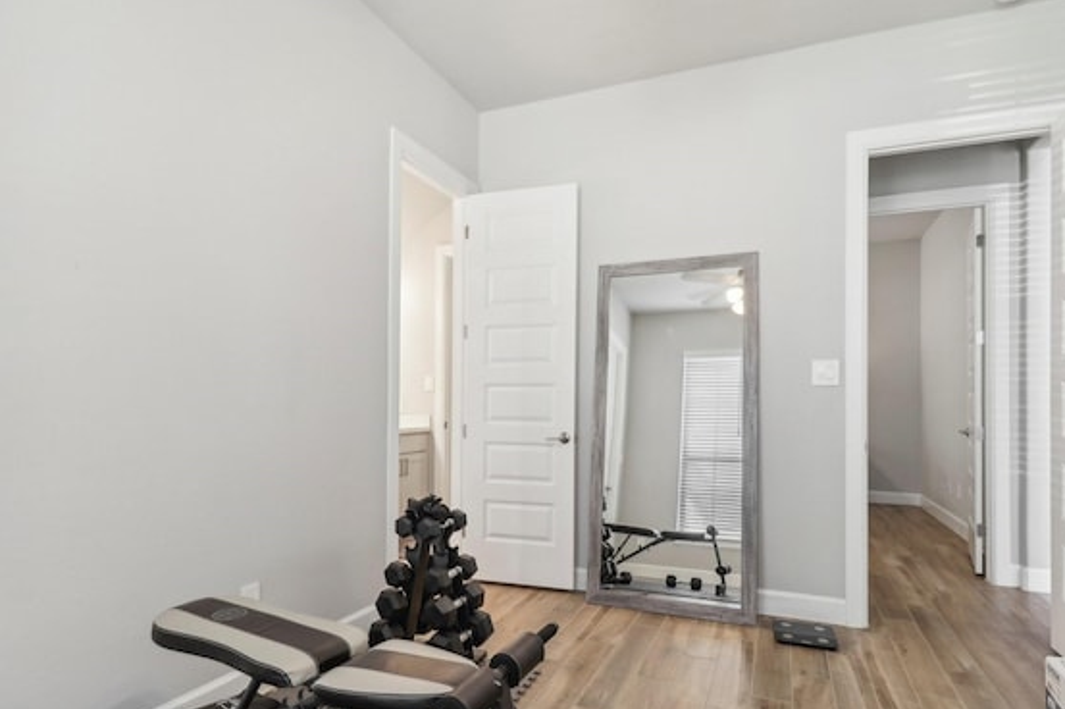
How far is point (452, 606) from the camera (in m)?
2.266
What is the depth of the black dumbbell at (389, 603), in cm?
230.5
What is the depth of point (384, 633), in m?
2.330
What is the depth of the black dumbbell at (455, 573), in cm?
231.2
